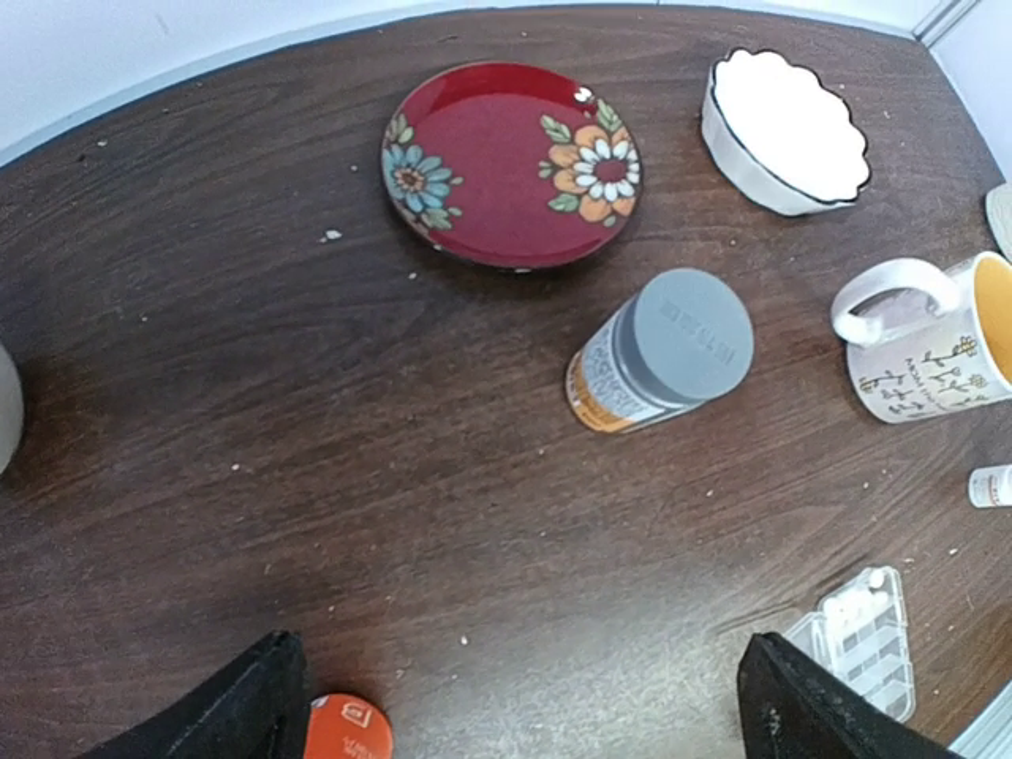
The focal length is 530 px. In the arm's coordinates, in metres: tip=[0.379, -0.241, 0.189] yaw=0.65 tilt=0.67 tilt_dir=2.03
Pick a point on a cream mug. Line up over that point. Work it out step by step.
Cream mug: at (928, 348)
Where the gripper would land: (473, 573)
Error right in the picture ≈ 0.251 m
Error up in the picture ≈ 0.115 m
Picture right, in the arm's axes = (cos(yaw), sin(yaw)) = (cos(0.65), sin(0.65)) = (0.796, 0.605)
Picture up, in the arm's axes = (-sin(yaw), cos(yaw)) = (-0.605, 0.796)
Move = error right × picture right + error up × picture up = 0.251 × (0.796, 0.605) + 0.115 × (-0.605, 0.796) = (0.130, 0.243) m
Goal = tip + move = (0.379, -0.241) + (0.130, 0.243) = (0.509, 0.002) m
Distance to move = √(0.130² + 0.243²) = 0.276 m
Lined up before moving (within 0.02 m)? 0.276 ≥ 0.02, so no
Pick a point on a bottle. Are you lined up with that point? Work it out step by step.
Bottle: at (675, 348)
Where the gripper would land: (473, 573)
Error right in the picture ≈ 0.065 m
Error up in the picture ≈ 0.090 m
Picture right, in the arm's axes = (cos(yaw), sin(yaw)) = (cos(0.65), sin(0.65)) = (0.796, 0.605)
Picture up, in the arm's axes = (-sin(yaw), cos(yaw)) = (-0.605, 0.796)
Move = error right × picture right + error up × picture up = 0.065 × (0.796, 0.605) + 0.090 × (-0.605, 0.796) = (-0.003, 0.111) m
Goal = tip + move = (0.379, -0.241) + (-0.003, 0.111) = (0.376, -0.130) m
Distance to move = √((-0.003)² + 0.111²) = 0.111 m
Lined up (within 0.02 m)? 0.111 ≥ 0.02, so no
